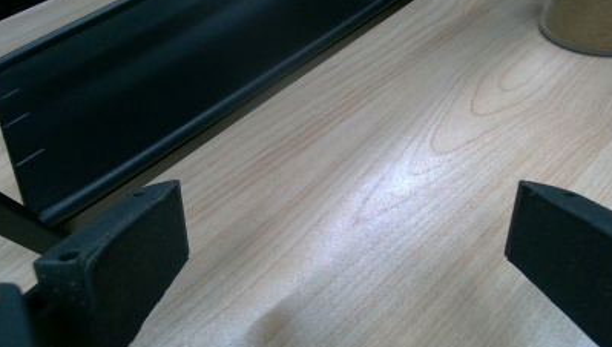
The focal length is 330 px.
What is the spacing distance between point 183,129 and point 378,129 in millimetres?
128

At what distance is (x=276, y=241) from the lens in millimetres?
178

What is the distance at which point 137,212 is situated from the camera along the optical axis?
0.07 meters

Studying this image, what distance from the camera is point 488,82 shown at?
22.2cm

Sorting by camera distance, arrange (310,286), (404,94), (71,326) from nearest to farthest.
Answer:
(71,326)
(310,286)
(404,94)

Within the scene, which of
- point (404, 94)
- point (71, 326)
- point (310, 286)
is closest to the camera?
point (71, 326)

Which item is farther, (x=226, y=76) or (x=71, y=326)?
(x=226, y=76)

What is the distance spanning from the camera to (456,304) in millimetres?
145

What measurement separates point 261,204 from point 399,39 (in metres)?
0.18

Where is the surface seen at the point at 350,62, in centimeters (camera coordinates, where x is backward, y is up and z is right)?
(-25.8, 8.7, 3.5)

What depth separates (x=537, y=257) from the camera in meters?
0.08

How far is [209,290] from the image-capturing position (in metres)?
0.17

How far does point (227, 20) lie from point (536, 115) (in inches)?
10.05

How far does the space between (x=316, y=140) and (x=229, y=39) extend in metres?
0.13

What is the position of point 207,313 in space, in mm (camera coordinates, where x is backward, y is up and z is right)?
(-160, -68, -47)

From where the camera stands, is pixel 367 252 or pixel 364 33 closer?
pixel 367 252

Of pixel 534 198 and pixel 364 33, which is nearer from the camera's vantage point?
pixel 534 198

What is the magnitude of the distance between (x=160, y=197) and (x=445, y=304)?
0.13 meters

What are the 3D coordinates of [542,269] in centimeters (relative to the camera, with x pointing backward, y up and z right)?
(-8.3, -2.4, 6.0)

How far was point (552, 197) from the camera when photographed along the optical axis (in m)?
0.08

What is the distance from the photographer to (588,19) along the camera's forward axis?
0.21 m

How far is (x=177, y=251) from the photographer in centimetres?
8.9

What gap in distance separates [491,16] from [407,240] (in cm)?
21.3
